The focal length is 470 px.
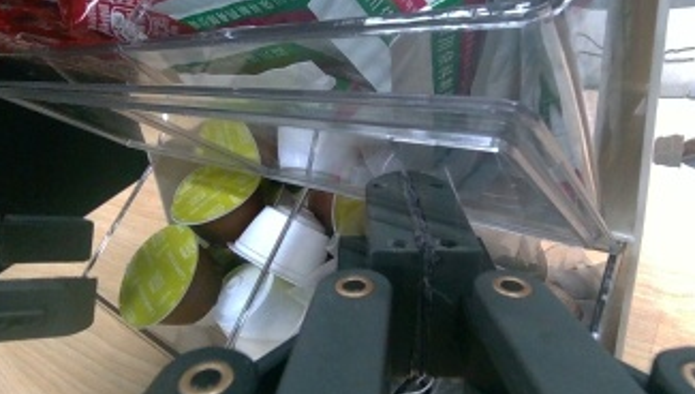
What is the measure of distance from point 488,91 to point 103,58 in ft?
0.409

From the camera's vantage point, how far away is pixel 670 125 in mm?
366

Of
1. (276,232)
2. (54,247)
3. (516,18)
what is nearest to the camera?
(516,18)

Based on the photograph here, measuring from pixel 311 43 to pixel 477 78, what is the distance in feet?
0.137

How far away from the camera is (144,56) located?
13.6cm

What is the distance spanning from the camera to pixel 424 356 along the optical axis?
8.3 centimetres

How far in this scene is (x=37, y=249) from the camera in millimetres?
249

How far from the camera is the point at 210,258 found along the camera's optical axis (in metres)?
0.237

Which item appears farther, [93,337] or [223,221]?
[93,337]

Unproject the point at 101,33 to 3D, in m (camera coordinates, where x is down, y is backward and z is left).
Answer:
(-0.050, -0.142, 0.075)

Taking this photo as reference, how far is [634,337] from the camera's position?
0.764ft

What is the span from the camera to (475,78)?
0.112m

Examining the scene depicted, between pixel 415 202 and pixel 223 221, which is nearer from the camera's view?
pixel 415 202

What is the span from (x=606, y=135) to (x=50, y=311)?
21.0 cm

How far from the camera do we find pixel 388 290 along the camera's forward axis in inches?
2.79

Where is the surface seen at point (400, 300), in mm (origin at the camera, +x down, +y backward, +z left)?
(18, -82, -9)

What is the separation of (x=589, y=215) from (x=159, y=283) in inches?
7.90

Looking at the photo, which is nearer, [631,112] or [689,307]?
[631,112]

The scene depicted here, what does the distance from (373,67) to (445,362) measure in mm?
67

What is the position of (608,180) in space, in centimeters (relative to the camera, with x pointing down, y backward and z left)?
(-0.4, -11.9, -6.9)

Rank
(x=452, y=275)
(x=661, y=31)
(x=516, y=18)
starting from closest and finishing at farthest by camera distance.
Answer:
1. (x=516, y=18)
2. (x=452, y=275)
3. (x=661, y=31)

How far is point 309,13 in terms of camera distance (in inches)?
4.87
